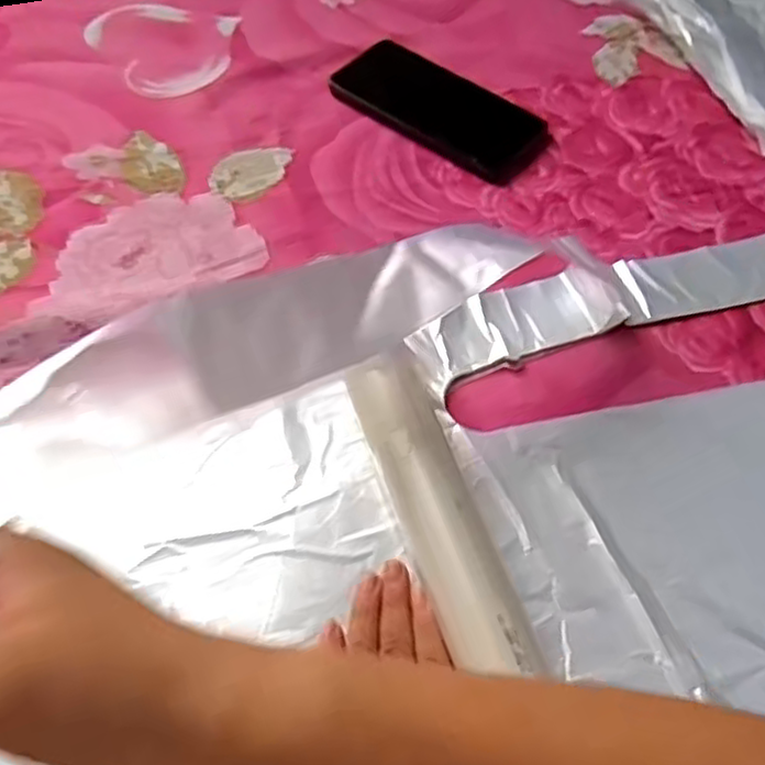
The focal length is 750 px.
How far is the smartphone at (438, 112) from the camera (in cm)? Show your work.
Opposite edges: (349, 61), (534, 160)
Actual span parallel to the image plane ≈ 16.2 cm
Span in pixels = √((534 - 349)² + (160 - 61)²) = 210 px
Depth = focal length · actual span / span in pixels = 750 · 16.2 / 210 = 57.9 cm
